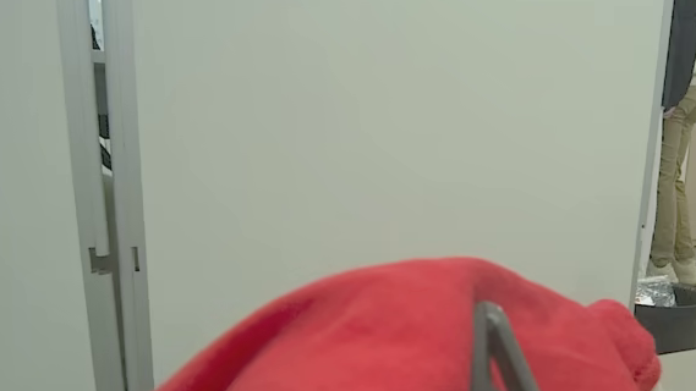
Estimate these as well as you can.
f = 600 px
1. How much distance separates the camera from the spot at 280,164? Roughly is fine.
95 cm.
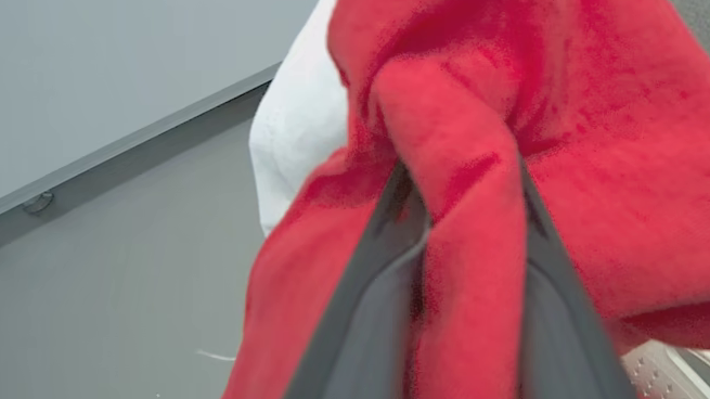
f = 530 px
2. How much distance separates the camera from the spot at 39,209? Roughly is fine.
80 cm.
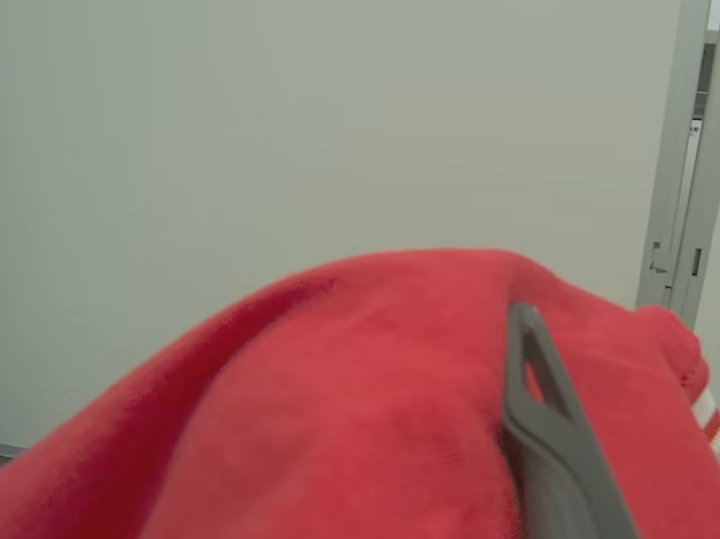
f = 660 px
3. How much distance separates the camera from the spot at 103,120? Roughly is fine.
93 cm.
